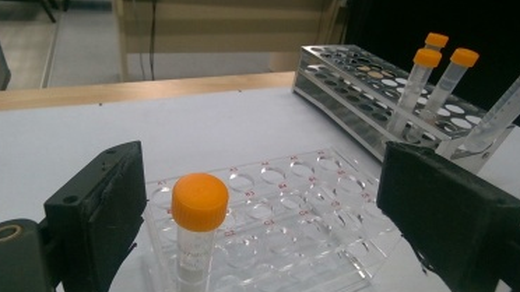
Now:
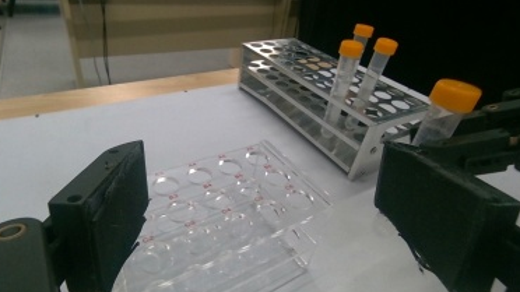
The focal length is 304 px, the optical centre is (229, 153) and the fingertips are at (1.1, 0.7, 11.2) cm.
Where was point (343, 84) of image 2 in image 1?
[412, 94]
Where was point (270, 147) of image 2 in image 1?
[341, 152]
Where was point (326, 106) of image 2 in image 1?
[389, 116]
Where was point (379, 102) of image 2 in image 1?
[451, 116]
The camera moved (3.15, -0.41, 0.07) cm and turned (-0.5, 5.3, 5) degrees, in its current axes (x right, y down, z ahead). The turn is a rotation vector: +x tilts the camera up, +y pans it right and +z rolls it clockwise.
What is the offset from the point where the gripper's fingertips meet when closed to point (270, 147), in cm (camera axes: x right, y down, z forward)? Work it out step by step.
Match in image 1: (341, 152)
Lens distortion: small
Without the rotation = (341, 152) rotated by (0.5, -5.3, -5) degrees = (309, 141)
Disparity in x = 309 - 270 = 39 px
Pixels from centre = 309 - 229 = 80 px
Depth = (focal length * move right - pixels from centre * move ahead) / disparity = (304 * 3.15 - 80 * 0.07) / 39 = (957.6 - 5.6) / 39 = 952 / 39 = 24.4 cm
Right of the camera = (x - centre x) * depth / focal length = (270 - 229) * 24.4 / 304 = 3.3 cm
Down from the camera = (y - centre y) * depth / focal length = (147 - 153) * 24.4 / 304 = -0.5 cm
Offset = (right, down, depth) - fingertips = (3.3, -0.5, 24.4) - (1.1, 0.7, 11.2) = (2.2, -1.2, 13.2) cm
Would closing now pinch that exact spot? no
